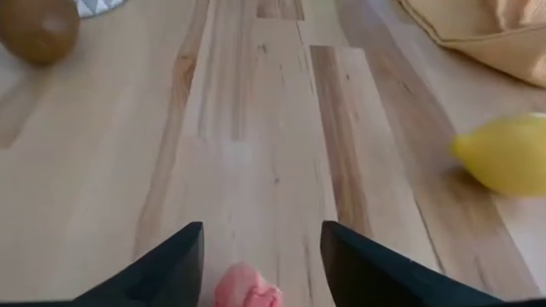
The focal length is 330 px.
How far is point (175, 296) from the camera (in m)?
0.073
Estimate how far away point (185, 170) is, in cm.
18.4
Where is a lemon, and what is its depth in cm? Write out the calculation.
Position in the image: (500, 152)
Edges: (500, 117), (500, 193)
Apparent span = 193 - 117 = 76 px
Real span: about 4.0 cm
Depth = focal length * real span / apparent span = 330 * 4.0 / 76 = 17.4 cm
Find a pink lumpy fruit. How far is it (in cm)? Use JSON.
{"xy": [248, 298], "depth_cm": 11.9}
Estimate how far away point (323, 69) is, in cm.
25.0
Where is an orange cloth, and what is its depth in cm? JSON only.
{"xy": [493, 29], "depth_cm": 24.8}
